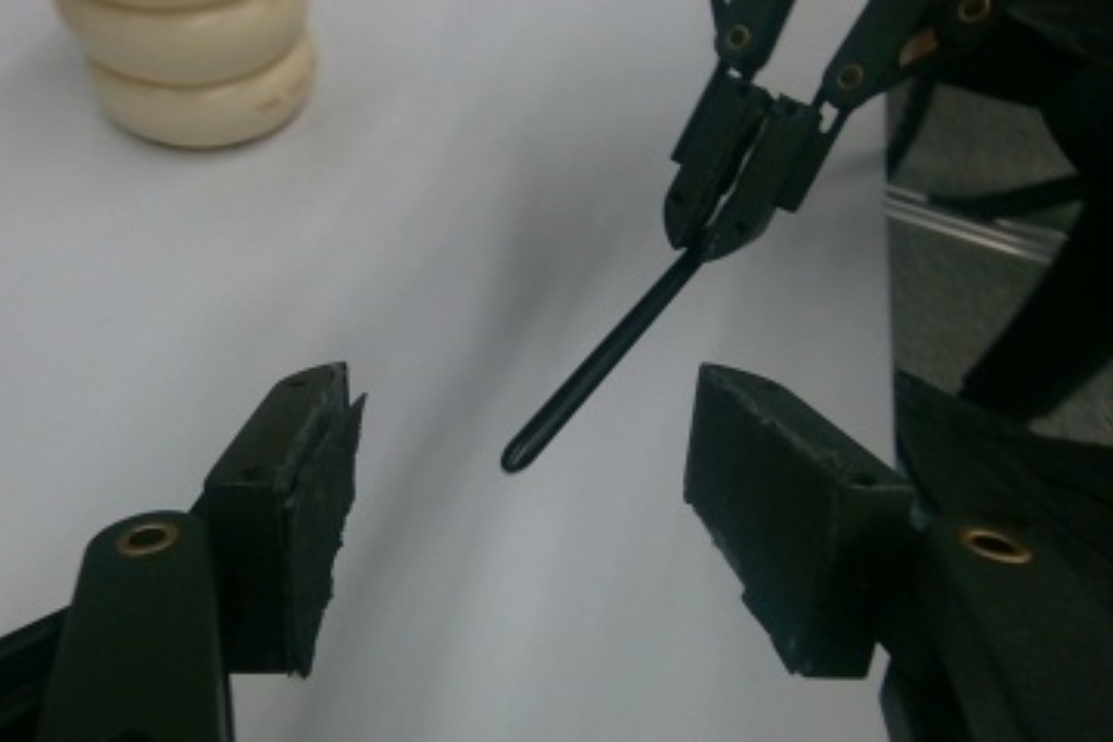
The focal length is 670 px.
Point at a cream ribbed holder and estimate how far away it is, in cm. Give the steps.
Pixel: (202, 69)
Endpoints: (94, 74), (313, 74)
Size in pixels = 313 - 94 = 219 px
Physical size ≈ 9.0 cm
Depth = focal length × physical size / size in pixels = 670 × 9.0 / 219 = 27.5 cm
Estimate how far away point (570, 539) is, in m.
0.219
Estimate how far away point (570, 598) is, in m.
0.209
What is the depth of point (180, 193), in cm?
28.6
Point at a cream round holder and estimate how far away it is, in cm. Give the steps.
Pixel: (221, 115)
Endpoints: (108, 110), (311, 86)
Size in pixels = √((311 - 108)² + (110 - 86)²) = 204 px
Physical size ≈ 8.7 cm
Depth = focal length × physical size / size in pixels = 670 × 8.7 / 204 = 28.6 cm
